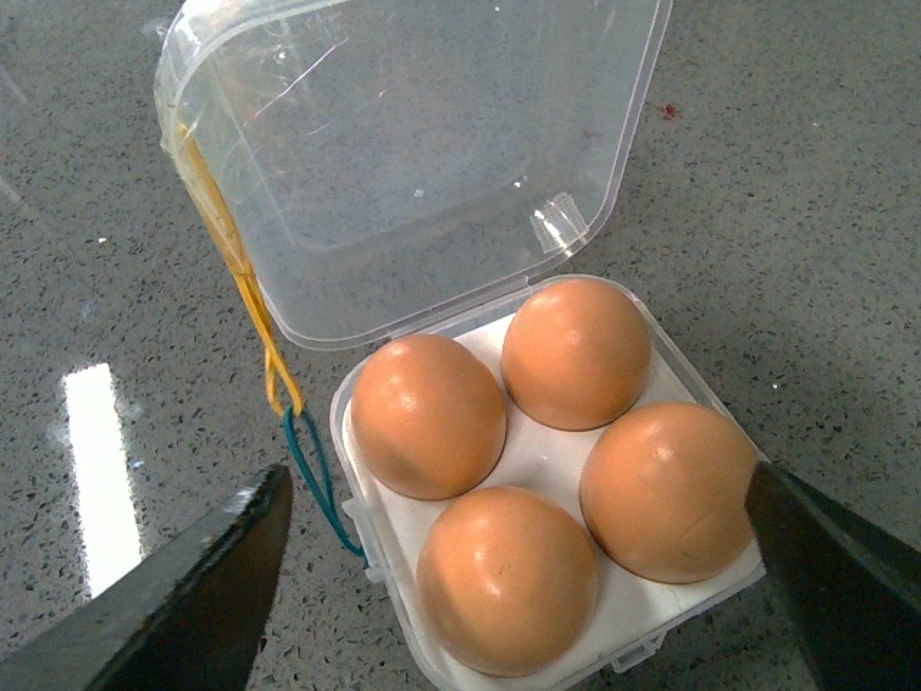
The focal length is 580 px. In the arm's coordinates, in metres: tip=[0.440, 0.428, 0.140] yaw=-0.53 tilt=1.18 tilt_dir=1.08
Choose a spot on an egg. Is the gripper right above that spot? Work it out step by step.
Egg: at (507, 572)
Spot straight below the gripper: (506, 536)
Gap right in the picture ≈ 0.000 m
Gap up in the picture ≈ -0.007 m
Picture right, in the arm's axes = (cos(yaw), sin(yaw)) = (cos(-0.53), sin(-0.53)) = (0.863, -0.506)
Picture up, in the arm's axes = (-sin(yaw), cos(yaw)) = (0.506, 0.863)
Move = gap right * picture right + gap up * picture up = 0.000 * (0.863, -0.506) + (-0.007) * (0.506, 0.863) = (-0.004, -0.006) m
New position = tip + move = (0.440, 0.428) + (-0.004, -0.006) = (0.436, 0.422) m
Length of the move = sqrt((-0.004)^2 + (-0.006)^2) = 0.007 m
Lined up (within 0.02 m)? 0.007 < 0.02, so yes
